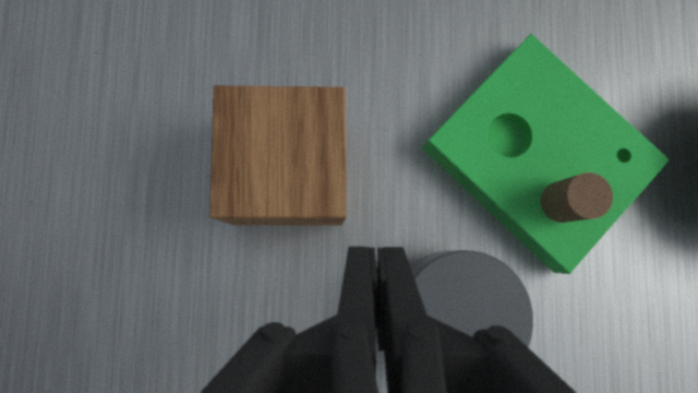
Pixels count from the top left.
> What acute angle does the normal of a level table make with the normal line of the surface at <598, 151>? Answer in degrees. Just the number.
0
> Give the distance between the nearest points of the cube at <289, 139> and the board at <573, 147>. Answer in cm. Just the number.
4
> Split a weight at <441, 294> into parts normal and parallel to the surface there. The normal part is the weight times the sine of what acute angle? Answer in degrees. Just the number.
90
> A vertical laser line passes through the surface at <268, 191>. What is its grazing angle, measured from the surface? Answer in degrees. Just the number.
90
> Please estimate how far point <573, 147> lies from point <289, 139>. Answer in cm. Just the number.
13
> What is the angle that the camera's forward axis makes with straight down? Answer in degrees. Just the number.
7
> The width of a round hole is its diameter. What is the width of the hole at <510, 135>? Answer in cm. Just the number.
2
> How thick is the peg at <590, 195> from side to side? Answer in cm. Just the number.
2
